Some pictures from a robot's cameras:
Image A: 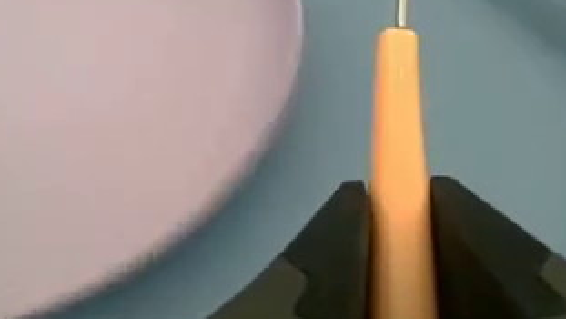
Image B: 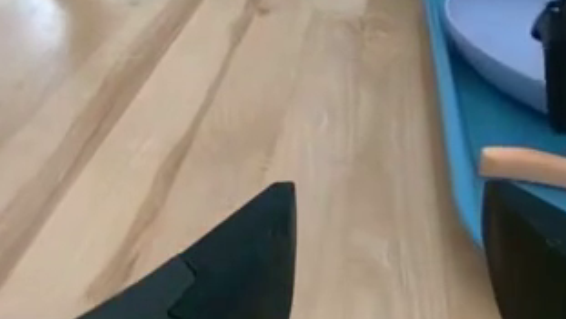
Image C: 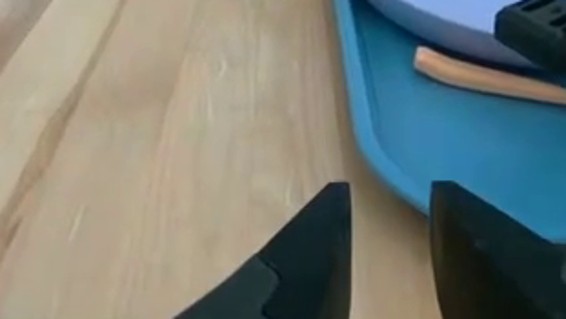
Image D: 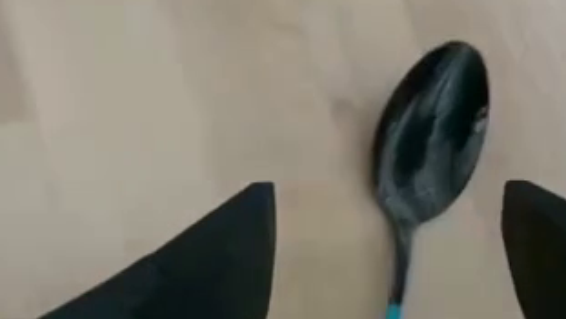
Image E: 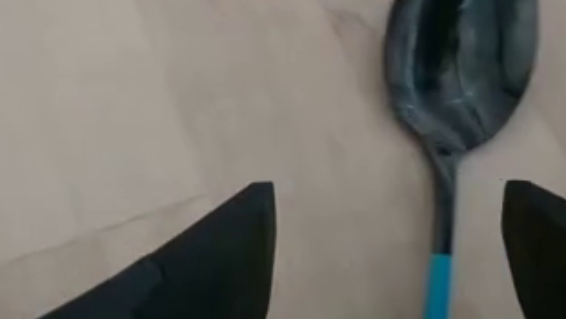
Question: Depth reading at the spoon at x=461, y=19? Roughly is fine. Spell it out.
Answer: One hundred thirty-four millimetres

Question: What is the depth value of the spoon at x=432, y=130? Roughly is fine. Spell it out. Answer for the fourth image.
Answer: One hundred eighty-five millimetres

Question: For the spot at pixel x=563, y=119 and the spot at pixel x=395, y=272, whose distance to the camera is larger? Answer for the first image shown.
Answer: The spot at pixel x=563, y=119

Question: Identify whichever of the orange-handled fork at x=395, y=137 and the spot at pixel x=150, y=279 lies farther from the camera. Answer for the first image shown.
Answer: The spot at pixel x=150, y=279

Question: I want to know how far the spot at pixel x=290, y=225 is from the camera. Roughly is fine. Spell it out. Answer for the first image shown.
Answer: Two hundred twenty-four millimetres

